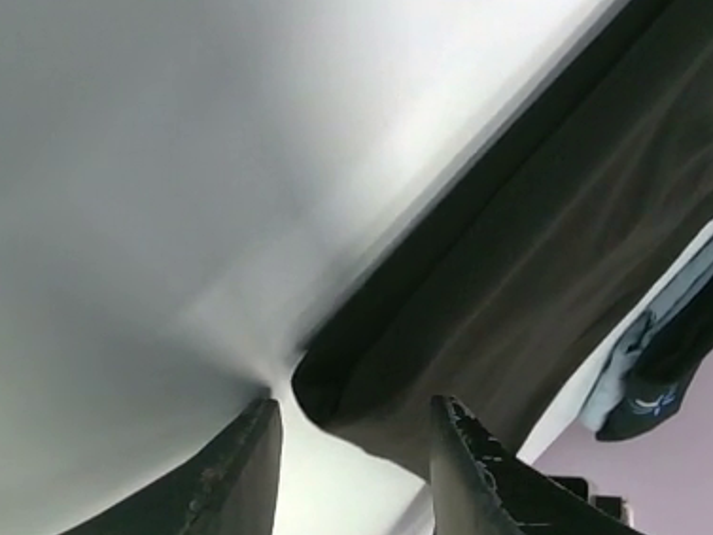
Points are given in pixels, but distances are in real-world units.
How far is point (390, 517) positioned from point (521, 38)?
265mm

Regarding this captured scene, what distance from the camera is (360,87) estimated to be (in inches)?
4.17

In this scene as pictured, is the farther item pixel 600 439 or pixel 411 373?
pixel 600 439

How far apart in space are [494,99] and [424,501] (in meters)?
0.300

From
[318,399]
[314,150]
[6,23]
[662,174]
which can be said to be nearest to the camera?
[6,23]

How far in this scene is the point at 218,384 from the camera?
0.439 feet

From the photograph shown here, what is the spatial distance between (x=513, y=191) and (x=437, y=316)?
30 mm

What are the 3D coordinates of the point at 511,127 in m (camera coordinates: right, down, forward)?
(0.032, -0.028, 0.152)

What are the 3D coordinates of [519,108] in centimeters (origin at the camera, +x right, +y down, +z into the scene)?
(3.2, -3.1, 14.9)

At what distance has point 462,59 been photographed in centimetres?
12.2

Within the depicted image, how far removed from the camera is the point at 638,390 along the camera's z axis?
1.906 feet

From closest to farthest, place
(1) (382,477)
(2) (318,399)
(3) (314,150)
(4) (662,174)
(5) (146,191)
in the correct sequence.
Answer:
(5) (146,191)
(3) (314,150)
(2) (318,399)
(4) (662,174)
(1) (382,477)

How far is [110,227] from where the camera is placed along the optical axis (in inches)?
3.38

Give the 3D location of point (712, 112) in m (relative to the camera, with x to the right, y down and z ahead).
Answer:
(0.107, -0.046, 0.224)

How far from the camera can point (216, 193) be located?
9.7cm

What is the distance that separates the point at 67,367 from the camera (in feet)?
0.319

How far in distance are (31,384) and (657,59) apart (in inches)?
5.38

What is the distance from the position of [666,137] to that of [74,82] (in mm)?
176

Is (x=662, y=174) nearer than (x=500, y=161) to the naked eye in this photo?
No

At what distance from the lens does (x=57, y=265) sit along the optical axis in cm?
8.3

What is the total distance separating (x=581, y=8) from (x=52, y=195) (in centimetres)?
10.7

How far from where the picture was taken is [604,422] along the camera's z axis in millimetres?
748
